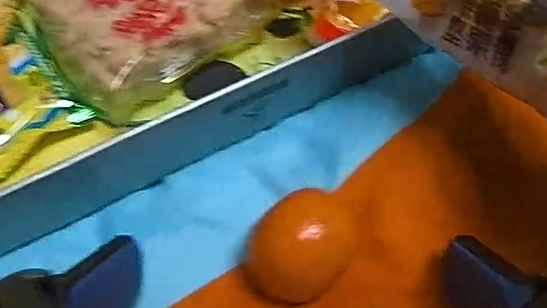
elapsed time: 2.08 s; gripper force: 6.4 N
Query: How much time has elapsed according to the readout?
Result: 2.08 s
Query: Determine whether the orange ball near 297,243 is narrower than 17 mm.
Result: no
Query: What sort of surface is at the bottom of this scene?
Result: It's a surface that is part light blue and part orange, possibly cloth.
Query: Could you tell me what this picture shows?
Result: A shiny, round orange object sits on a blue and orange surface between two dark gripper fingers, with a box or tray of colourful plastic-wrapped packages behind it.
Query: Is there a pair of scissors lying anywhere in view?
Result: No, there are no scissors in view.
